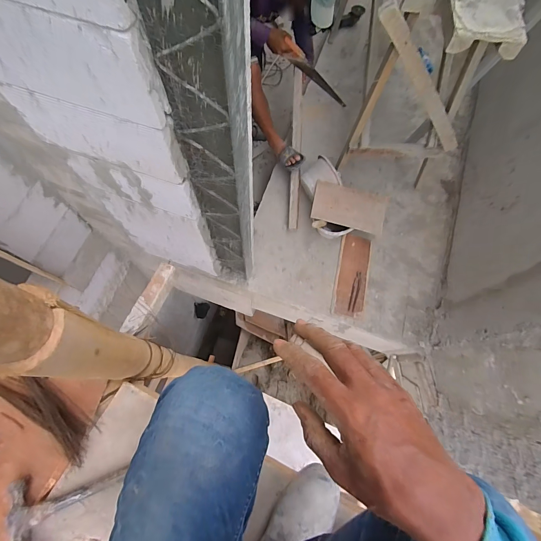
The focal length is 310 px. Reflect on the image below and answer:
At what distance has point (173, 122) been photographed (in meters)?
0.694

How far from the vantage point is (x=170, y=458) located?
28.1cm

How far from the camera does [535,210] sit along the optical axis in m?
1.103

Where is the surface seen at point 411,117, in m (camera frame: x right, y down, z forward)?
(0.792, -0.864, 1.767)

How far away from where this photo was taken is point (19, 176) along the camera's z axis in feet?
3.464

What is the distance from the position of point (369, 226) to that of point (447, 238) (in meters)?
0.477

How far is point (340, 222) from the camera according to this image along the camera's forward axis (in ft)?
5.082

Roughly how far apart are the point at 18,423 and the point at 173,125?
66.3 centimetres

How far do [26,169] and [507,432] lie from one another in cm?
183.9

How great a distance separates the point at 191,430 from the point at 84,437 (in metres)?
0.427

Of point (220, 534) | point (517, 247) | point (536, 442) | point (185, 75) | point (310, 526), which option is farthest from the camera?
point (517, 247)

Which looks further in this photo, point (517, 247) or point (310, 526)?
point (517, 247)

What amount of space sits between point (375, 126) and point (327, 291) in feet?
3.504

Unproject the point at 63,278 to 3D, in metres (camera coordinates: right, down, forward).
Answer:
(-0.944, 0.034, 1.430)

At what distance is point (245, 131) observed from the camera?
0.721m

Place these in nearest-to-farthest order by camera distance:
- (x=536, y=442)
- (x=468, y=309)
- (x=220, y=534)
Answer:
(x=220, y=534) < (x=536, y=442) < (x=468, y=309)

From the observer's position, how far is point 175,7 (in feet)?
1.625

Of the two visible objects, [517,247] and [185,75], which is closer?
[185,75]

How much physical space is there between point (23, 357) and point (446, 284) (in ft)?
5.452

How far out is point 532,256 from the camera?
1.046 meters

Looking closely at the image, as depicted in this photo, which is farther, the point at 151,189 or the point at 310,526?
the point at 151,189

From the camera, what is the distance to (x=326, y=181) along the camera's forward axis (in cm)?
154.5

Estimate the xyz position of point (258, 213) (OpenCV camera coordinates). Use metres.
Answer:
(-0.064, -0.312, 1.731)
